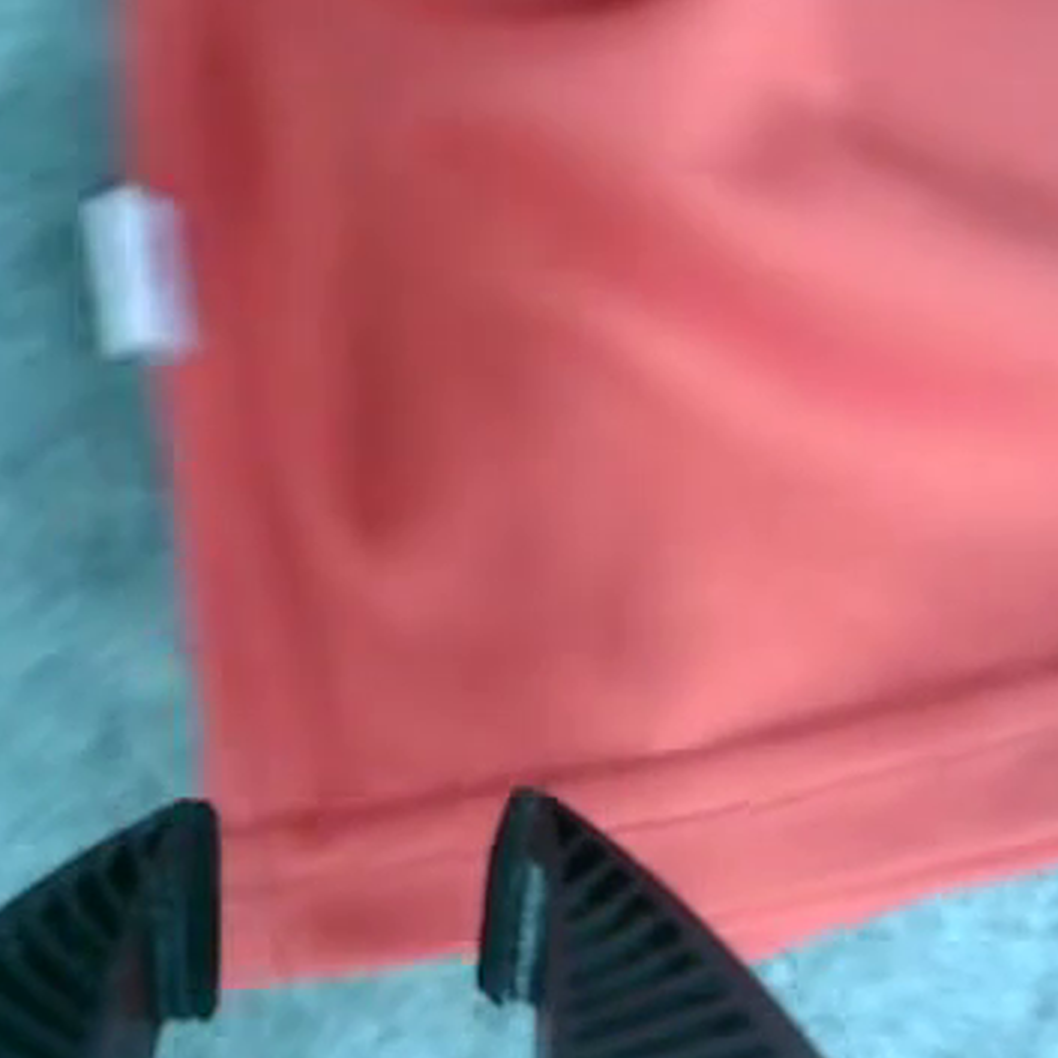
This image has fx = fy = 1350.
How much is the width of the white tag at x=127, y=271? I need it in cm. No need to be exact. 1 cm
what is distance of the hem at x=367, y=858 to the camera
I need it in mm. 147 mm
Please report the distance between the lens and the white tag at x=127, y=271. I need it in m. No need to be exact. 0.15 m
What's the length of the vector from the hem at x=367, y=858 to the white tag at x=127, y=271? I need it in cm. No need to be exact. 7 cm
